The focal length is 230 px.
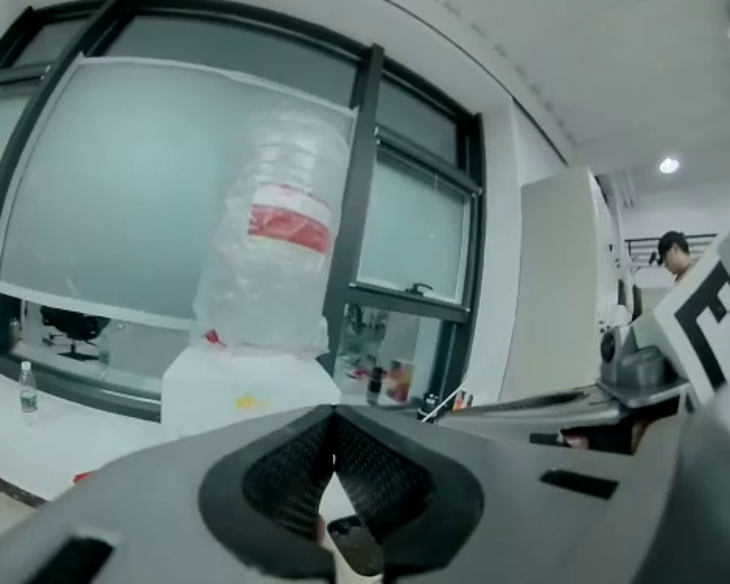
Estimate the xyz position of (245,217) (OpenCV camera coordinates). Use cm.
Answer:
(-19.4, -12.5, 34.5)

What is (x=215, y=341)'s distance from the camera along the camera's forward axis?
0.37 meters

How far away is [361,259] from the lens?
1.11m

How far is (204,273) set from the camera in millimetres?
355

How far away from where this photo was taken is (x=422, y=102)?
1.40 m

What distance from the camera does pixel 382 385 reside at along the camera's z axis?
1.29 metres

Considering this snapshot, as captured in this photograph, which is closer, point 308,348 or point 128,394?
point 308,348

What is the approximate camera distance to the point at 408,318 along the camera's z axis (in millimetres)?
1357

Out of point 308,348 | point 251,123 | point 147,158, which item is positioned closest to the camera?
point 251,123

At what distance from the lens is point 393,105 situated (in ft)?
4.18

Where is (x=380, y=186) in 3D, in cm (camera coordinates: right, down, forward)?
(8.9, -54.4, 115.6)

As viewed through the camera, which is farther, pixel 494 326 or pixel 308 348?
pixel 494 326

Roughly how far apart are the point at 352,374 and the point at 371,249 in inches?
25.33

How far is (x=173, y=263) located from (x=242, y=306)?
664mm

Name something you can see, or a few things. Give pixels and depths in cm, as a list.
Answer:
- bottle (279, 251): 36.5 cm

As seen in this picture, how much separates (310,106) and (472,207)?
3.731ft

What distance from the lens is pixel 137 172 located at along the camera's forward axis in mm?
616

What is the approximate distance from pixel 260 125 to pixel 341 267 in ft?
2.22
